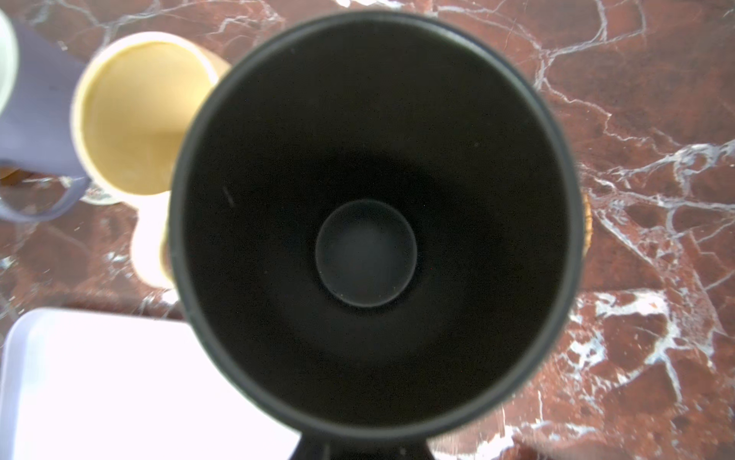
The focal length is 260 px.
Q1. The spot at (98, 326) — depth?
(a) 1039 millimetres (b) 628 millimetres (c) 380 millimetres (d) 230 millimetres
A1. (d)

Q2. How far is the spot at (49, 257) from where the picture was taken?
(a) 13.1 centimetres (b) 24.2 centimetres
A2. (b)

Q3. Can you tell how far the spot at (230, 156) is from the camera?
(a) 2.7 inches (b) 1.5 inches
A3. (a)

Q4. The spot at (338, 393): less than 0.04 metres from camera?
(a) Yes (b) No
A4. (b)

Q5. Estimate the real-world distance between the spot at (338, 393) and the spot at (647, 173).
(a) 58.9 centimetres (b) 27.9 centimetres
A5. (b)

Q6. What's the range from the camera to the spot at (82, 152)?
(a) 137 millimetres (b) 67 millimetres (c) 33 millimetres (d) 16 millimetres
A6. (a)

